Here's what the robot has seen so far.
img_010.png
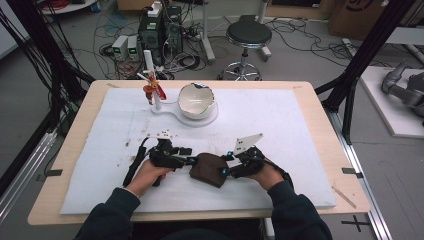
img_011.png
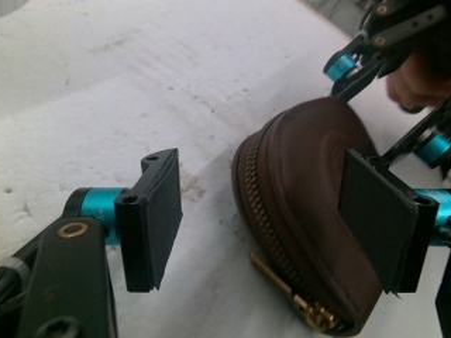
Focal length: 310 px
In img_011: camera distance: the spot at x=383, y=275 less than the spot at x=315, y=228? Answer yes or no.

yes

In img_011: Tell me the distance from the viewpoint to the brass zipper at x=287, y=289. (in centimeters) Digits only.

11.7

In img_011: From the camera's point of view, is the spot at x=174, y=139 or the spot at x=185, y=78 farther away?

spot at x=185, y=78

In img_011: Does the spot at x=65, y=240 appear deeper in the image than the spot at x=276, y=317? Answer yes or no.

no

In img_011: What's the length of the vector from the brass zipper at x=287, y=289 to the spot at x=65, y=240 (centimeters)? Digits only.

8.5

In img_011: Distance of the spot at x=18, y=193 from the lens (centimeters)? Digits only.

10.1

